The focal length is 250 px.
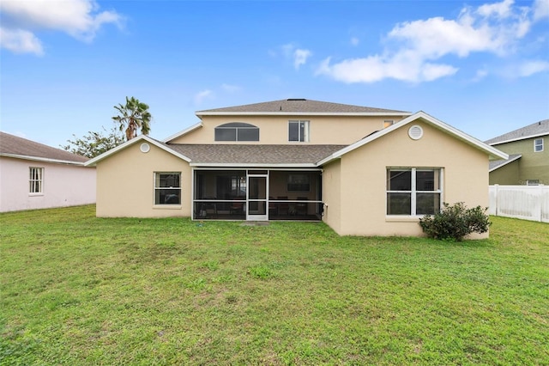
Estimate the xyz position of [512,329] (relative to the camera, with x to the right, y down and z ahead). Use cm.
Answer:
(323, 198, 340)

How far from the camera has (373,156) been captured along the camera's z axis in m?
9.11

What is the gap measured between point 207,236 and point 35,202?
15.5 m

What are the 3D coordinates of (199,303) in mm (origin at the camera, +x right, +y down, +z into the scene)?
(-1226, 1968, 4090)

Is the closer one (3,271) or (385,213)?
(3,271)

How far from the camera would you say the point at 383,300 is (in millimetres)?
4199

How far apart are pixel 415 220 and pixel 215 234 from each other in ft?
24.0

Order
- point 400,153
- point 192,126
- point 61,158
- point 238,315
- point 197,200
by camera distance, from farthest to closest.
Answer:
point 61,158 → point 192,126 → point 197,200 → point 400,153 → point 238,315

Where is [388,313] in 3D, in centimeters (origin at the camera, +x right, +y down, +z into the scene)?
(173, 197, 380)

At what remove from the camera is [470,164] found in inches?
355

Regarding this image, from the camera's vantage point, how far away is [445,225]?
8523 millimetres

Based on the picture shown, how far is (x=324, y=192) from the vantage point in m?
12.4

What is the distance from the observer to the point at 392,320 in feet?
11.8

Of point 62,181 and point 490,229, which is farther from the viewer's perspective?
point 62,181

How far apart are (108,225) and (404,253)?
37.8 feet

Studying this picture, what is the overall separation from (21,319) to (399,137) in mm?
10427

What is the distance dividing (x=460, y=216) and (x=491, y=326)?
6.17 m

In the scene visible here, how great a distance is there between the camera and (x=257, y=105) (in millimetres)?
16953

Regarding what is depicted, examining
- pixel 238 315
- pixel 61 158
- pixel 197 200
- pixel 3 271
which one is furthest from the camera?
pixel 61 158

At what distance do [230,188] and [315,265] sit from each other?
10804 millimetres

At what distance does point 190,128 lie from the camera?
15602mm

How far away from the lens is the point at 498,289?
4656mm

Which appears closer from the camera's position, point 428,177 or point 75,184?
point 428,177
